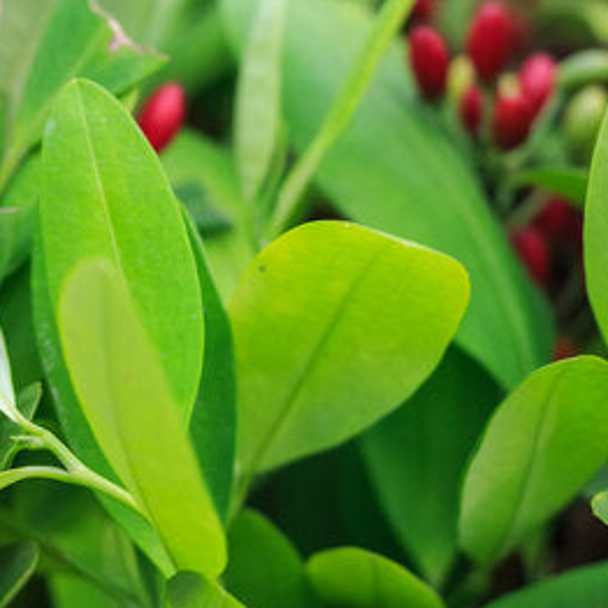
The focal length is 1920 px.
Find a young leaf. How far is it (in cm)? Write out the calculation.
Location: (539, 453)
Endpoints: (467, 553), (606, 363)
Size in the image = sqrt((606 - 467)^2 + (553 - 363)^2) = 235 px
Real size: about 2.5 cm
Distance = focal length * real size / size in the image = 1920 * 2.5 / 235 = 20.4 cm
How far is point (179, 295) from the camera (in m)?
0.194
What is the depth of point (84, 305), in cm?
16.2
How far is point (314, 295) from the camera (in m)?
0.201
